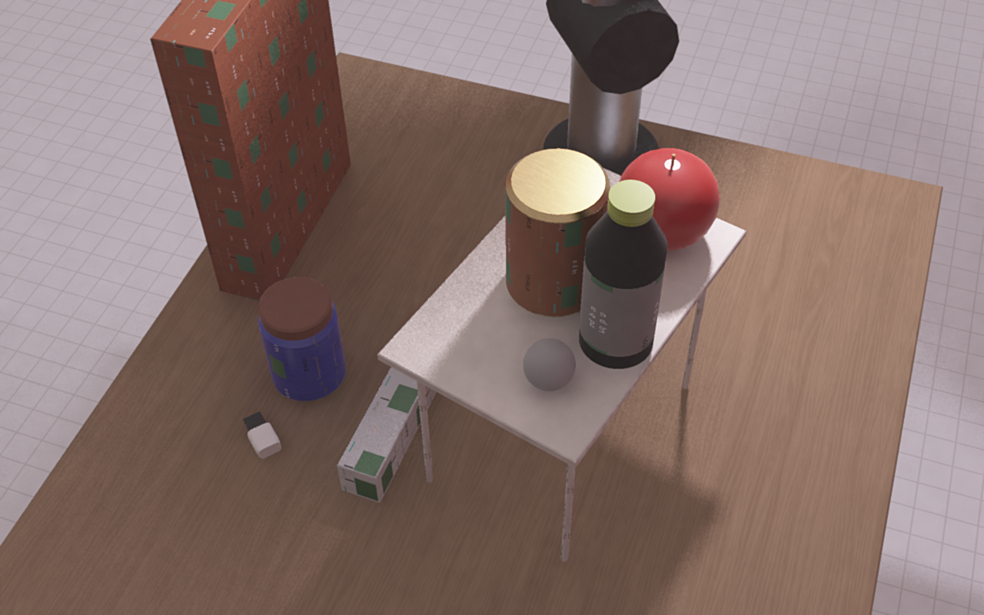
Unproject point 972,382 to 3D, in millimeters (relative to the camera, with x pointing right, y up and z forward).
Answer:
(820, -128, 2076)

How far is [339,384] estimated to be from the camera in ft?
3.653

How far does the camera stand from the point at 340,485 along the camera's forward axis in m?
1.043

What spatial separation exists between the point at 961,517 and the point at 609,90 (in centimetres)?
112.3

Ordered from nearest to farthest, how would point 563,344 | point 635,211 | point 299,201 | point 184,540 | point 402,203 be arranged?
point 635,211 < point 563,344 < point 184,540 < point 299,201 < point 402,203

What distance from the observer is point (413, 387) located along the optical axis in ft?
3.508

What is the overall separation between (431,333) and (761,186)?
518 millimetres

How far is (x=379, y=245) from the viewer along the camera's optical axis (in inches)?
48.58

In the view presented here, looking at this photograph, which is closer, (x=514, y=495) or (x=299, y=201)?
(x=514, y=495)

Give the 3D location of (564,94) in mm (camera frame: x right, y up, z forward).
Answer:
(153, 448, 2567)

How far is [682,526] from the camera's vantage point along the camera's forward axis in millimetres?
1024

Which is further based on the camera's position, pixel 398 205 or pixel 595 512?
pixel 398 205

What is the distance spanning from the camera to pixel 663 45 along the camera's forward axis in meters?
1.126

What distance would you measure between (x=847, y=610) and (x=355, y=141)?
2.316 feet

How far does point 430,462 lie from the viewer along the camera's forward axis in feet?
3.379

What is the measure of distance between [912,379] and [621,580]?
1.254 meters

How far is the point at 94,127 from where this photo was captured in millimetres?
2514
